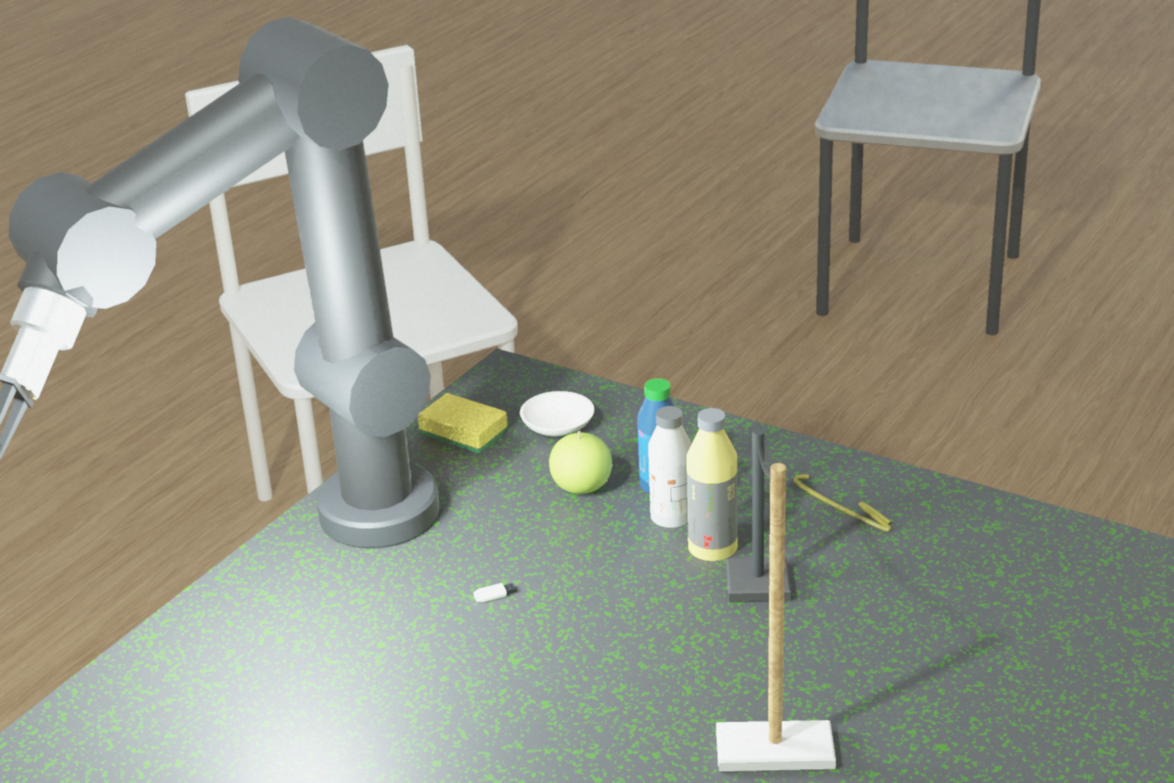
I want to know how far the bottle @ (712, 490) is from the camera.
6.7 ft.
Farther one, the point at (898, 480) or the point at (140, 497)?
The point at (140, 497).
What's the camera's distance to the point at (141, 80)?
18.4 ft.
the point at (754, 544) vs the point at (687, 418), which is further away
The point at (687, 418).
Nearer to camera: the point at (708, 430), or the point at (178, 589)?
The point at (708, 430).
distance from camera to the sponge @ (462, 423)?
7.6 ft.
